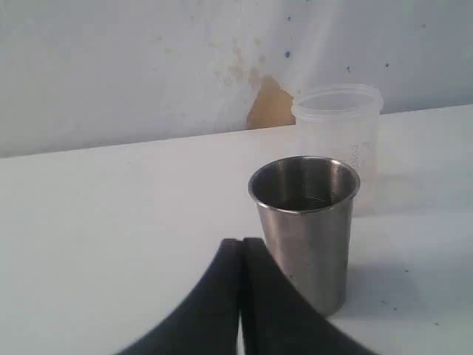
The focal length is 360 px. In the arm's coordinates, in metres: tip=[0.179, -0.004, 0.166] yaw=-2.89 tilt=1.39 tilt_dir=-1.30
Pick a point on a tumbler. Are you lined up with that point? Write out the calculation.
Tumbler: pixel (306, 225)
Going straight down, the gripper lands: below the image
Gap right in the image ≈ 0.039 m
Gap up in the image ≈ 0.120 m
Image right, in the arm's axes = (cos(yaw), sin(yaw)) = (cos(-2.89), sin(-2.89)) = (-0.969, -0.249)
Image up, in the arm's axes = (-sin(yaw), cos(yaw)) = (0.249, -0.969)
Move = gap right * image right + gap up * image up = 0.039 * (-0.969, -0.249) + 0.120 * (0.249, -0.969) = (-0.008, -0.126) m
New position = tip + move = (0.179, -0.004) + (-0.008, -0.126) = (0.171, -0.130) m
Distance to move = sqrt((-0.008)^2 + (-0.126)^2) = 0.126 m
Lined up (within 0.02 m)? 0.126 >= 0.02, so no
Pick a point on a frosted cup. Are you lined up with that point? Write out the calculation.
Frosted cup: pixel (341, 141)
Going straight down, the gripper lands: below the image
Gap right in the image ≈ 0.102 m
Gap up in the image ≈ 0.274 m
Image right, in the arm's axes = (cos(yaw), sin(yaw)) = (cos(-2.89), sin(-2.89)) = (-0.969, -0.249)
Image up, in the arm's axes = (-sin(yaw), cos(yaw)) = (0.249, -0.969)
Move = gap right * image right + gap up * image up = 0.102 * (-0.969, -0.249) + 0.274 * (0.249, -0.969) = (-0.031, -0.291) m
New position = tip + move = (0.179, -0.004) + (-0.031, -0.291) = (0.148, -0.295) m
Distance to move = sqrt((-0.031)^2 + (-0.291)^2) = 0.293 m
Lined up (within 0.02 m)? 0.293 >= 0.02, so no
